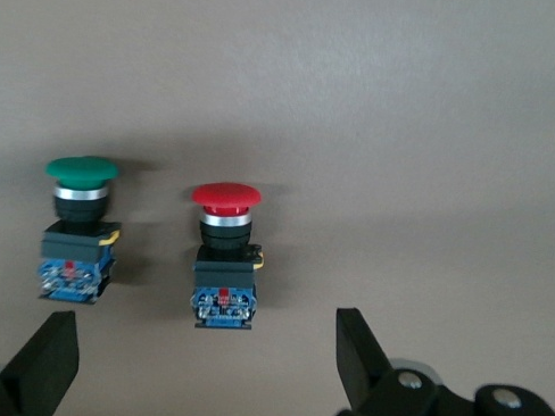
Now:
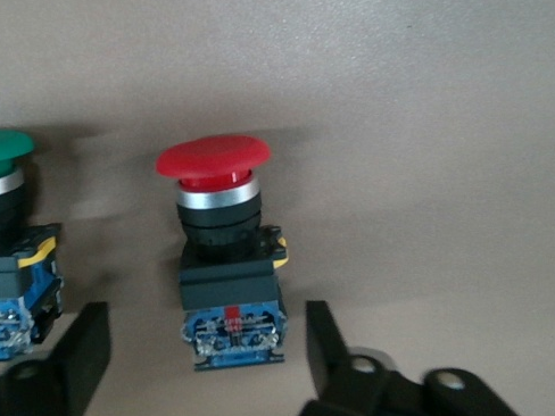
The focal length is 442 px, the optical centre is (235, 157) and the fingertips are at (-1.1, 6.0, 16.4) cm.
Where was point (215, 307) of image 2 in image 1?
[214, 287]
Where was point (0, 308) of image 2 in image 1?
[82, 268]
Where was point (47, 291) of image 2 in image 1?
[106, 265]
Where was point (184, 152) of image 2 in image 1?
[210, 189]
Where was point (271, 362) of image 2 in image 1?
[243, 328]
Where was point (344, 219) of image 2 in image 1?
[302, 247]
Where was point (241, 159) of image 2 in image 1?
[243, 200]
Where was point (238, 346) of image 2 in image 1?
[224, 314]
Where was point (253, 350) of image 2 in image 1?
[233, 319]
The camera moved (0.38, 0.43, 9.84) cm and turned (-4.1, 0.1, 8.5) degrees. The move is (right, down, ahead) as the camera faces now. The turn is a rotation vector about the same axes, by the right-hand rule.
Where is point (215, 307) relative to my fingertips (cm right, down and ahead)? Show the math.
In image 1: (214, 287)
Lens distortion: small
Without the rotation = (214, 287) rotated by (4.1, -0.1, -8.5) degrees = (230, 255)
Disparity in y = 255 - 307 = -52 px
Pixels from centre = 255 - 157 = 98 px
Depth = (focal length · move down - pixels from centre · move ahead) / disparity = (442 · 0.43 - 98 · 9.84) / (-52) = (190.06 - 964.32) / (-52) = -774.26 / (-52) = 14.9 cm
Right of the camera = (x - centre x) · depth / focal length = (215 - 235) · 14.9 / 442 = -0.7 cm
Down from the camera = (y - centre y) · depth / focal length = (307 - 157) · 14.9 / 442 = 5.1 cm
From the fingertips = (right, down, depth) - fingertips = (-0.7, 5.1, 14.9) - (-1.1, 6.0, 16.4) = (0.4, -0.9, -1.5) cm
Between the fingers? maybe
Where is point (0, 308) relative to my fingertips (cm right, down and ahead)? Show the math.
In image 1: (82, 268)
Lens distortion: small
Without the rotation = (82, 268) rotated by (4.1, -0.1, -8.5) degrees = (99, 256)
Disparity in x = 99 - 0 = 99 px
Pixels from centre = 99 - 235 = -136 px
Depth = (focal length · move right - pixels from centre · move ahead) / disparity = (442 · 0.38 - (-136) · 9.84) / 99 = (167.96 - (-1338.24)) / 99 = 1506.2 / 99 = 15.2 cm
Right of the camera = (x - centre x) · depth / focal length = (0 - 235) · 15.2 / 442 = -8.1 cm
Down from the camera = (y - centre y) · depth / focal length = (308 - 157) · 15.2 / 442 = 5.2 cm
From the fingertips = (right, down, depth) - fingertips = (-8.1, 5.2, 15.2) - (-1.1, 6.0, 16.4) = (-7.0, -0.8, -1.2) cm
Between the fingers? no
